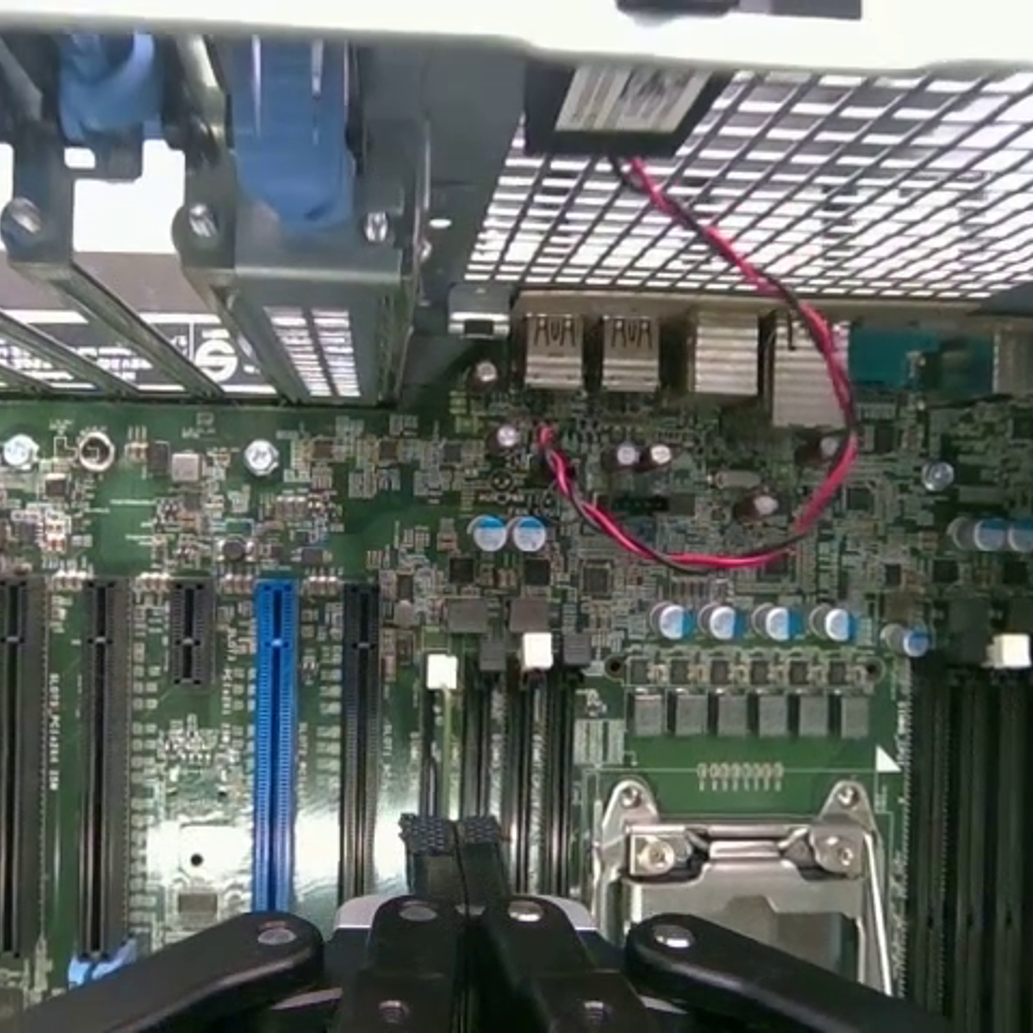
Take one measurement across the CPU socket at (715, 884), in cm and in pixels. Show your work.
True span ~ 7.3 cm
Endpoints: (592, 883), (883, 886)
Apparent span = sqrt((883 - 592)**2 + (886 - 883)**2) = 291 px
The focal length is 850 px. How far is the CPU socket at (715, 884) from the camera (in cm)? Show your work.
Depth = focal length * true span / apparent span = 850 * 7.3 / 291 = 21.3 cm
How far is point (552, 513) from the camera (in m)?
0.212
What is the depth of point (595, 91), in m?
0.071
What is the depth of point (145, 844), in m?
0.208
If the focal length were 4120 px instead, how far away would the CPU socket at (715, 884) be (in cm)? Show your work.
Depth = focal length * true span / apparent span = 4120 * 7.3 / 291 = 103.4 cm
